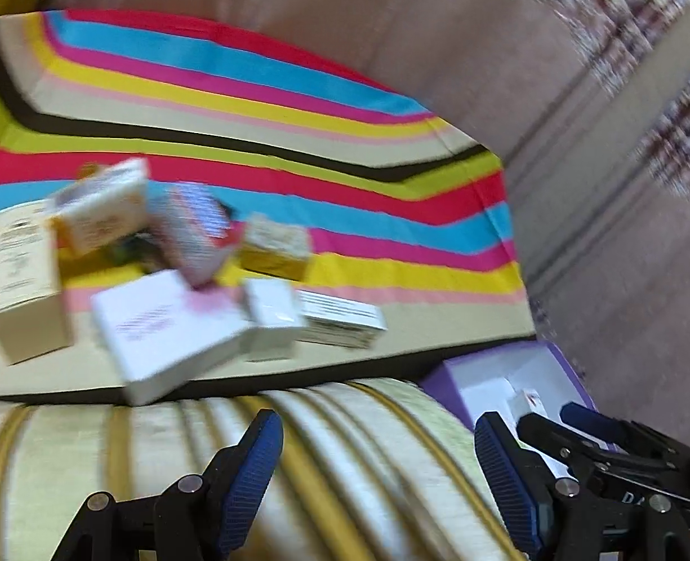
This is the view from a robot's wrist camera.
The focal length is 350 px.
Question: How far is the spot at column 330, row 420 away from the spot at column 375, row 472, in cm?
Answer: approx 4.4 centimetres

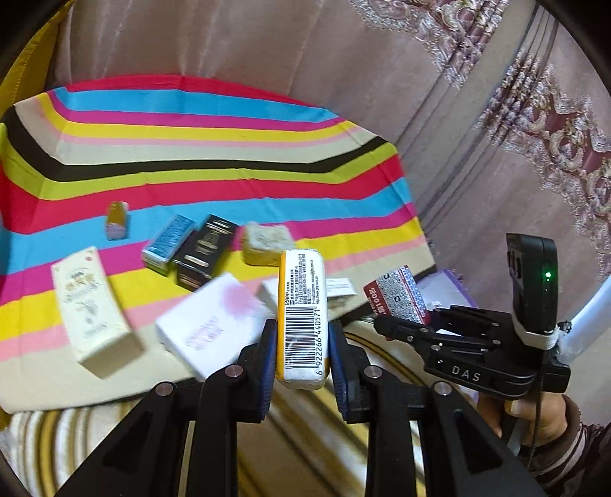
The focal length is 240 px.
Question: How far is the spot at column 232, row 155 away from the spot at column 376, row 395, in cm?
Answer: approx 51.6 centimetres

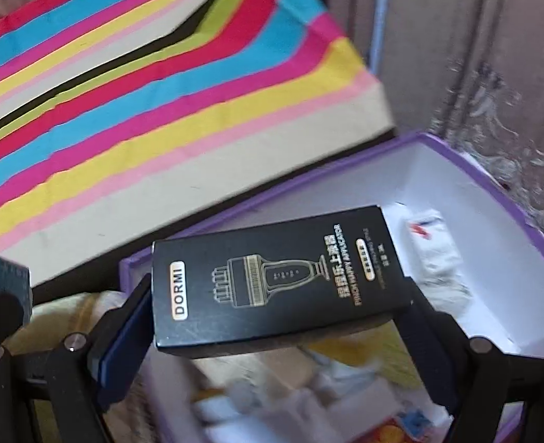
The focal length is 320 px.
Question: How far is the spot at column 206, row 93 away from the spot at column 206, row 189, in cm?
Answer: approx 14.8 centimetres

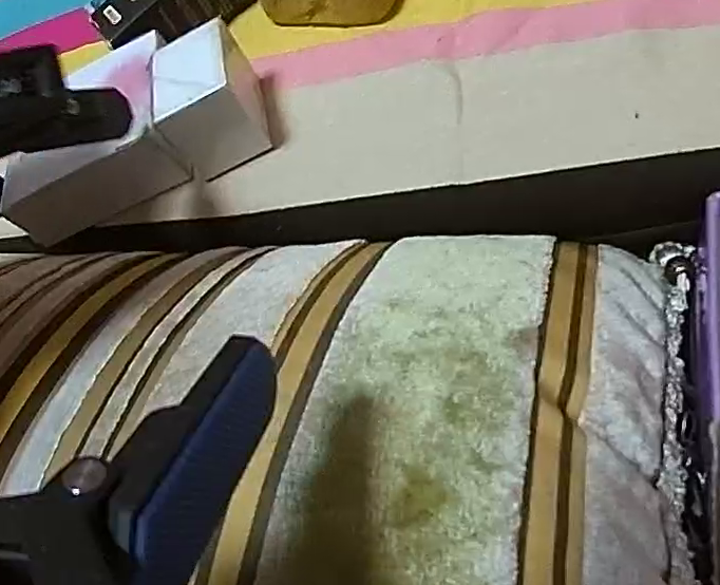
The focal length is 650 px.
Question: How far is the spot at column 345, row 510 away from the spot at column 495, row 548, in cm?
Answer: approx 3.1 centimetres

